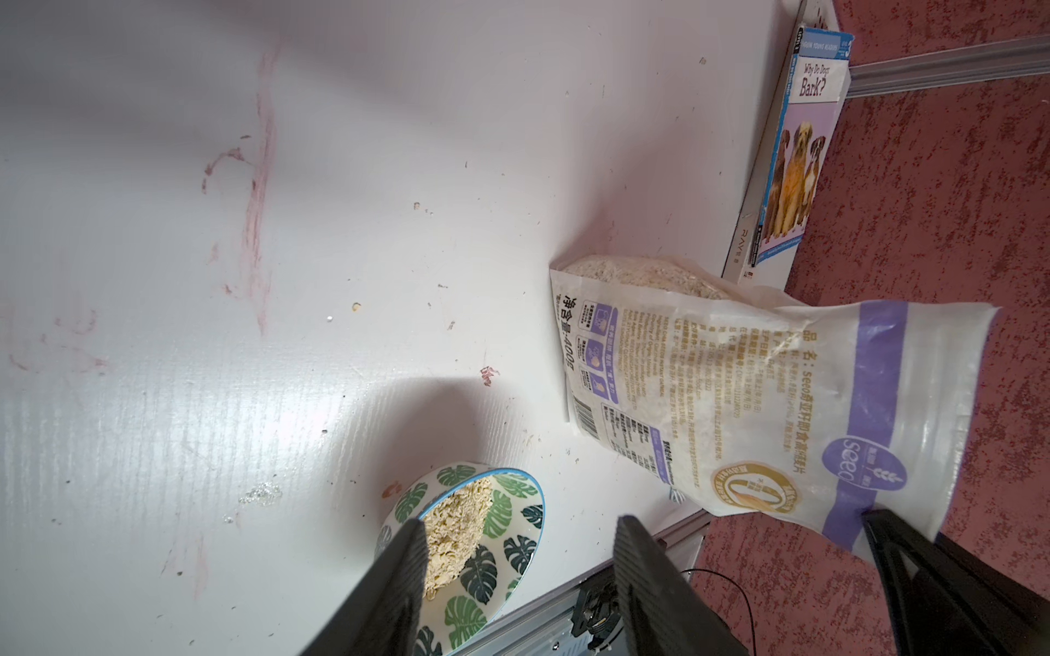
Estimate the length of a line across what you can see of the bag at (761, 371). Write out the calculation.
Real span ≈ 12.4 cm
Endpoints: (743, 512), (773, 289)
Span in the image = √((773 - 743)² + (512 - 289)²) = 225 px
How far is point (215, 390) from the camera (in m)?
0.164
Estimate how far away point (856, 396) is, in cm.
16.4
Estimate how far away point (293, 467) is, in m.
0.195
